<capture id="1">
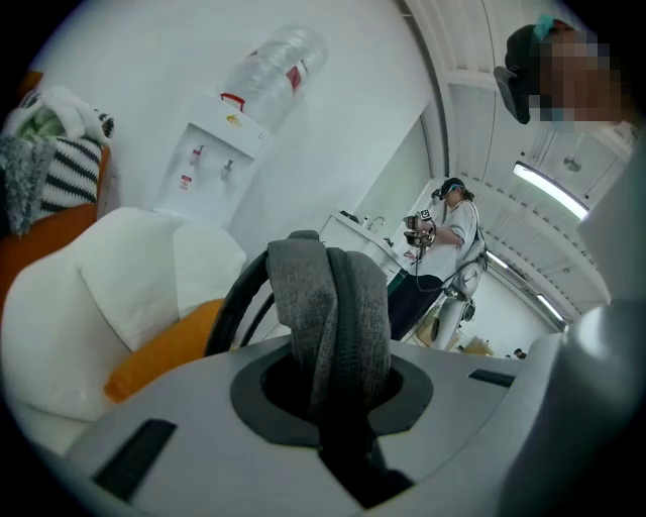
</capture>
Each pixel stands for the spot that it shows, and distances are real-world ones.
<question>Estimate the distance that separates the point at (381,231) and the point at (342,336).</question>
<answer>About 225.8 cm apart.</answer>
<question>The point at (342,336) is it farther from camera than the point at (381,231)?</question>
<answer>No.</answer>
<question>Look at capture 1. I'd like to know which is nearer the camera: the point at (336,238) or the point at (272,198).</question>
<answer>The point at (272,198) is closer.</answer>
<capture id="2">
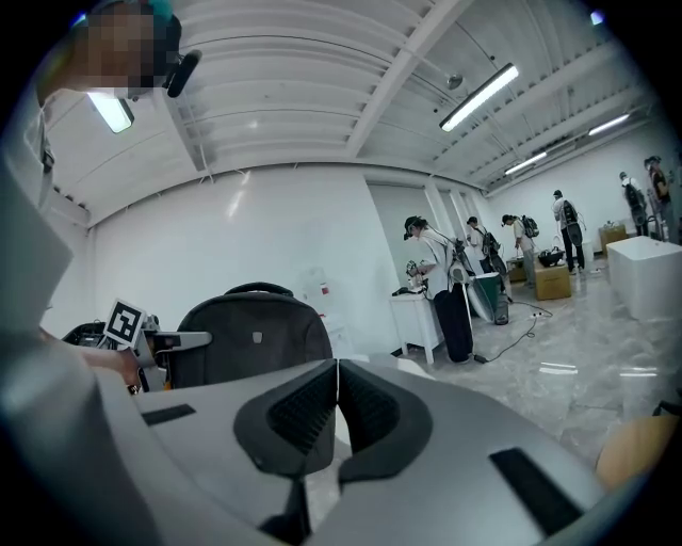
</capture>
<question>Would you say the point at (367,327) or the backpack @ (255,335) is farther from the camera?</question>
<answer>The point at (367,327) is further away.</answer>
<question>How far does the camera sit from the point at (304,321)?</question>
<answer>Close to 31.4 cm.</answer>
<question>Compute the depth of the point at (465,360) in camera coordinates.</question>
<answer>I'd say 130.2 cm.</answer>
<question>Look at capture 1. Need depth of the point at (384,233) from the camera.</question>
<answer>Estimated at 223.6 cm.</answer>
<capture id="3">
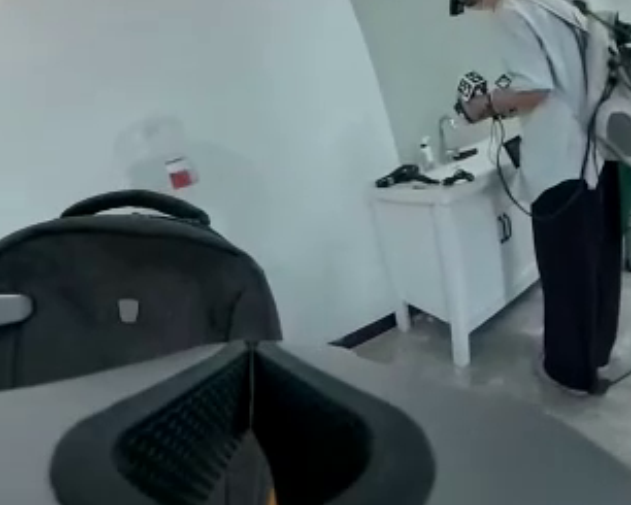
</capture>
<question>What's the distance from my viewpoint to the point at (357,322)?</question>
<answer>Close to 168.1 cm.</answer>
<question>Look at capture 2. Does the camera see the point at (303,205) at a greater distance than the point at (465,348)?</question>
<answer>Yes.</answer>
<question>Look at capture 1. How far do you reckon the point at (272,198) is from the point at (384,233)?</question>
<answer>Close to 184.7 cm.</answer>
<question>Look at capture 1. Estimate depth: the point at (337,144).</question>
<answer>Roughly 87.9 cm.</answer>
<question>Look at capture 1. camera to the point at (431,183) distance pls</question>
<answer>The camera is 236.1 cm from the point at (431,183).</answer>
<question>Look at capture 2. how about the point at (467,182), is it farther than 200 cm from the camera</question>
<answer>Yes.</answer>
